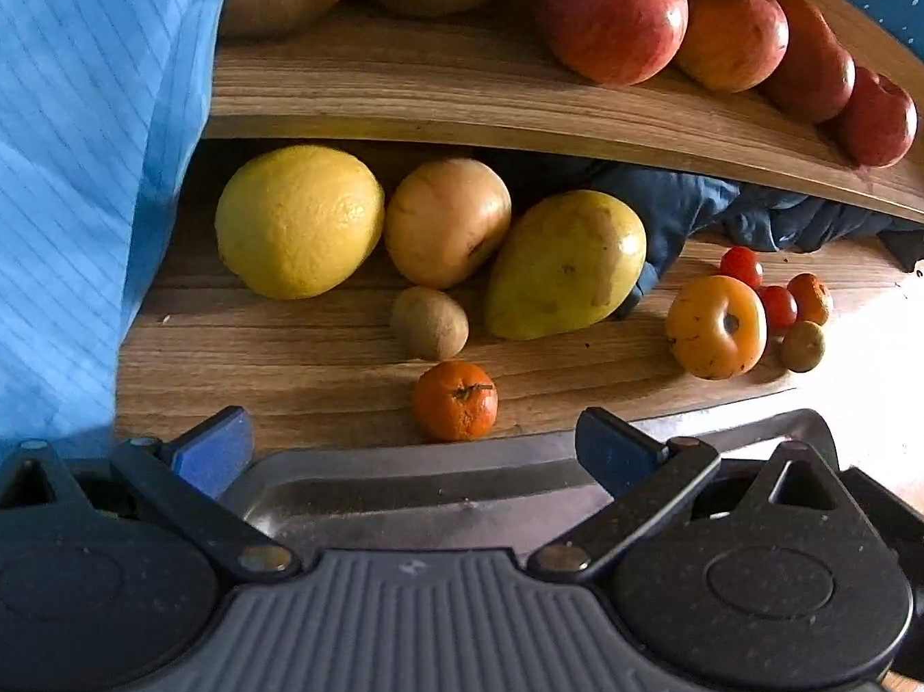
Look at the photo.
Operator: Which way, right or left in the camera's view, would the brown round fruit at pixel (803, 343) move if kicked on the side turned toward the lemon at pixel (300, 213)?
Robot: right
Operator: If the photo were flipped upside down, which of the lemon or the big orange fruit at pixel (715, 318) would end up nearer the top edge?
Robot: the big orange fruit
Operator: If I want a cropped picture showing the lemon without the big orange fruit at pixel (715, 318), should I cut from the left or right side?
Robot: right
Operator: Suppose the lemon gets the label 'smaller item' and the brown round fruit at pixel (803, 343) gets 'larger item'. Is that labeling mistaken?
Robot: yes
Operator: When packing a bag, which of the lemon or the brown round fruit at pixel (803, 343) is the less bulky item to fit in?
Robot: the brown round fruit
